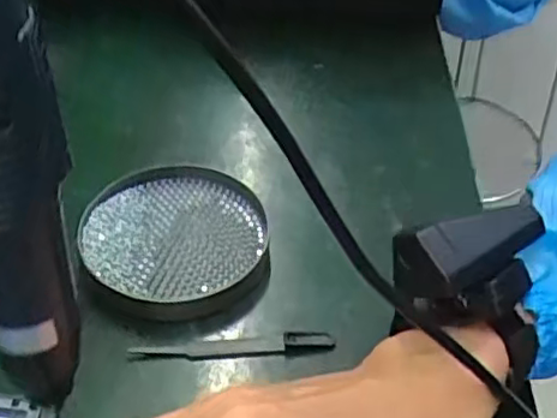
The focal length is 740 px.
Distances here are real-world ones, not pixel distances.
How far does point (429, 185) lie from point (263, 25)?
0.321 meters

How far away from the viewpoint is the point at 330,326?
0.425 metres

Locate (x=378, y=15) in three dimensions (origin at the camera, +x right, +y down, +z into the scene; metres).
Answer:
(0.093, -0.179, 0.691)

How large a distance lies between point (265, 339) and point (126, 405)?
8.3 centimetres

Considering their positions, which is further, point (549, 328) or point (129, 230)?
point (129, 230)

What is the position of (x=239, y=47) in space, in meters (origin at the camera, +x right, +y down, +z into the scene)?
(-0.043, -0.178, 0.821)

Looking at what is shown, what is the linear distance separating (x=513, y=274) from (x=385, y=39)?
1.547ft

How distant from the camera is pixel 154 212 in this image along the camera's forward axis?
474mm

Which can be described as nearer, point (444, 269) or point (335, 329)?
point (444, 269)

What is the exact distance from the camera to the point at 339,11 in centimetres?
69.4

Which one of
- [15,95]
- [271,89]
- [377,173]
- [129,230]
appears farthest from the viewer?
[271,89]

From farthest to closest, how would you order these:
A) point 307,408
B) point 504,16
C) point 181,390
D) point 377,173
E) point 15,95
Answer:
1. point 504,16
2. point 377,173
3. point 181,390
4. point 307,408
5. point 15,95

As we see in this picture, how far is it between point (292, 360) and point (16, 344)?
0.195 m

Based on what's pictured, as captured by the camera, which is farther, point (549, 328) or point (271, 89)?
point (271, 89)

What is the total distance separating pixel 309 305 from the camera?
17.10 inches

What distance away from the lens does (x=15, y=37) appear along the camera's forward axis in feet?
0.598

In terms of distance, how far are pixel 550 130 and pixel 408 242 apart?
84.48 inches

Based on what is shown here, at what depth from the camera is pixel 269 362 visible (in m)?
0.412

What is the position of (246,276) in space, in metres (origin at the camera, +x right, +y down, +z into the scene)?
(-0.019, 0.040, 0.438)

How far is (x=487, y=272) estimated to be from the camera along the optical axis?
317 mm

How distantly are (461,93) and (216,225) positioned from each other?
1666mm

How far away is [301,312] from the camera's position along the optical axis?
1.414 ft

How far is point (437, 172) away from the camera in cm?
53.1
